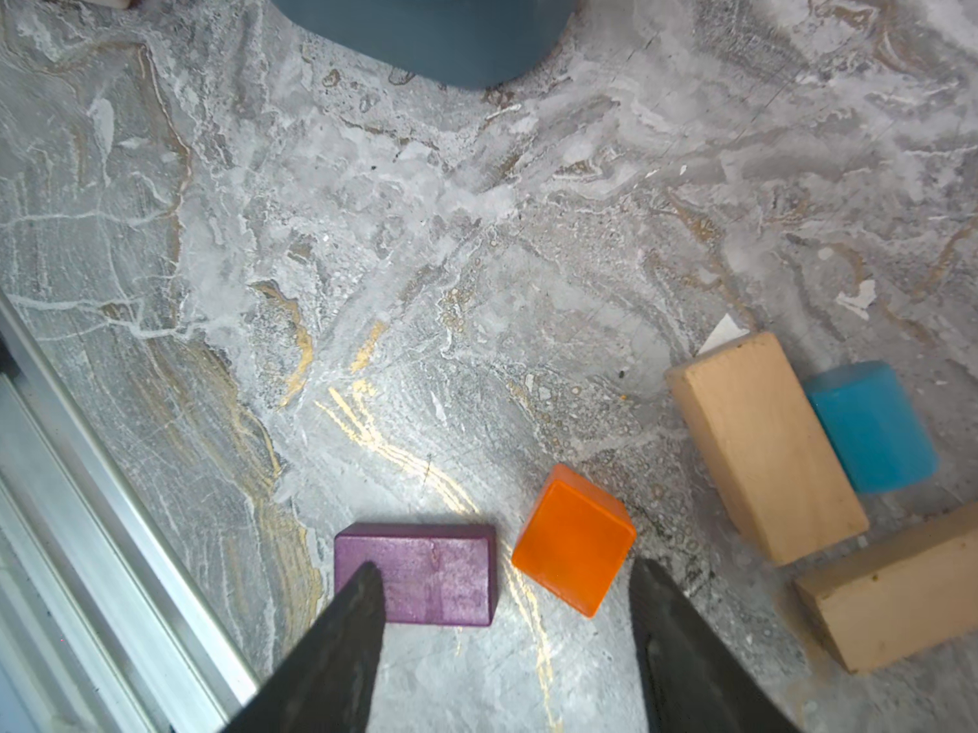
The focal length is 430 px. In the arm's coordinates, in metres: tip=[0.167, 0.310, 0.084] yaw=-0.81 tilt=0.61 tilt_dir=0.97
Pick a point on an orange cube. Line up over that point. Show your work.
Orange cube: pixel (571, 537)
Spot straight below the gripper: (534, 529)
Gap right in the picture ≈ 0.011 m
Gap up in the picture ≈ -0.001 m
Picture right, in the arm's axes = (cos(yaw), sin(yaw)) = (cos(-0.81), sin(-0.81)) = (0.689, -0.724)
Picture up, in the arm's axes = (-sin(yaw), cos(yaw)) = (0.724, 0.689)
Move = gap right × picture right + gap up × picture up = 0.011 × (0.689, -0.724) + (-0.001) × (0.724, 0.689) = (0.007, -0.009) m
New position = tip + move = (0.167, 0.310) + (0.007, -0.009) = (0.174, 0.301) m
Distance to move = √(0.007² + (-0.009)²) = 0.011 m
Lined up already (within 0.02 m)? 0.011 < 0.02, so yes
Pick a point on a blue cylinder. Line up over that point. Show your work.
Blue cylinder: pixel (872, 427)
Spot straight below the gripper: (534, 529)
Gap right in the picture ≈ 0.100 m
Gap up in the picture ≈ 0.031 m
Picture right, in the arm's axes = (cos(yaw), sin(yaw)) = (cos(-0.81), sin(-0.81)) = (0.689, -0.724)
Picture up, in the arm's axes = (-sin(yaw), cos(yaw)) = (0.724, 0.689)
Move = gap right × picture right + gap up × picture up = 0.100 × (0.689, -0.724) + 0.031 × (0.724, 0.689) = (0.091, -0.051) m
New position = tip + move = (0.167, 0.310) + (0.091, -0.051) = (0.258, 0.259) m
Distance to move = √(0.091² + (-0.051)²) = 0.104 m
Lined up already (within 0.02 m)? 0.104 ≥ 0.02, so no
